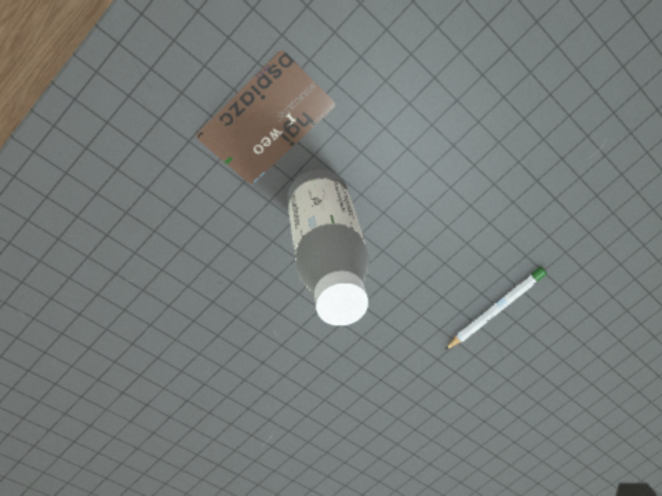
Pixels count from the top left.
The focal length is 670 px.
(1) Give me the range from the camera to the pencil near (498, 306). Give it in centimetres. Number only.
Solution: 56.9
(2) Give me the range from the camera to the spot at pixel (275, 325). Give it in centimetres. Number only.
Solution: 56.1
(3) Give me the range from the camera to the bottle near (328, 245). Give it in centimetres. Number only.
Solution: 40.5
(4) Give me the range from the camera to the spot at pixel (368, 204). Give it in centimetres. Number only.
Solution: 51.1
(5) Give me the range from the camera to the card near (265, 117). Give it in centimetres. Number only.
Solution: 46.4
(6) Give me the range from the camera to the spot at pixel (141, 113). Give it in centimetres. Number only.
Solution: 45.4
